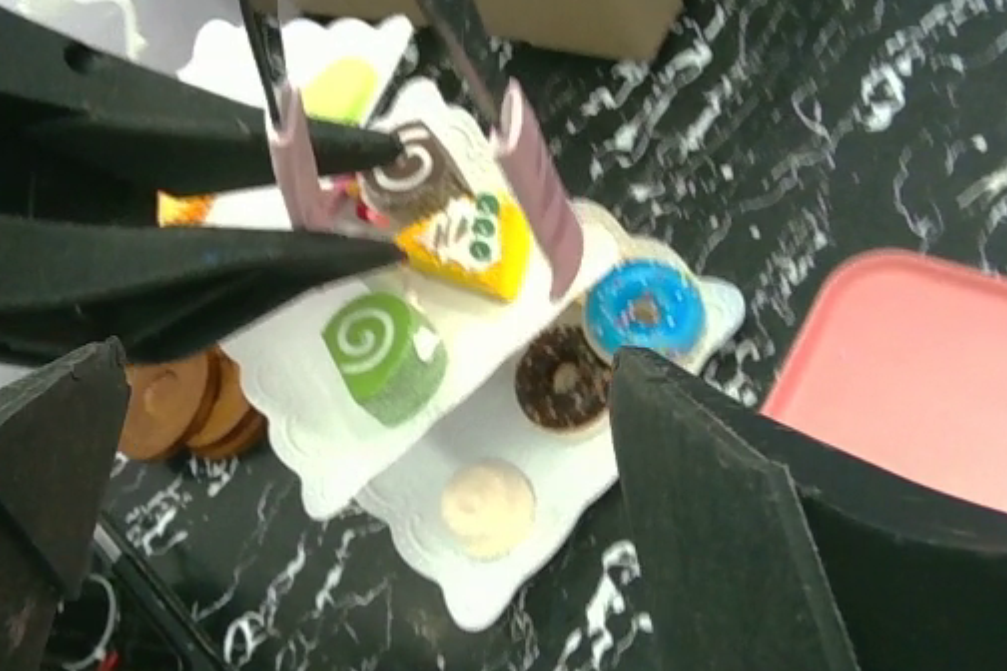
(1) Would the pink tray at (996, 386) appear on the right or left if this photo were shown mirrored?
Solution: Left.
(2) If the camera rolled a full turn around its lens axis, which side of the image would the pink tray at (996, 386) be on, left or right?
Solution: Right.
